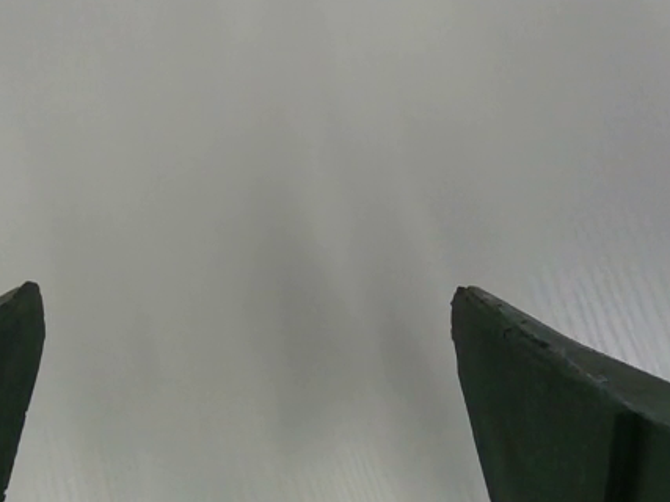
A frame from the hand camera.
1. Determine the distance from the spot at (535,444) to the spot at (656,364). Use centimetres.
16.3
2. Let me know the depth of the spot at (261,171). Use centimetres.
28.6
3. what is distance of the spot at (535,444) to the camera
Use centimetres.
11.1
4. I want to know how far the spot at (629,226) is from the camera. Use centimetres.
26.0
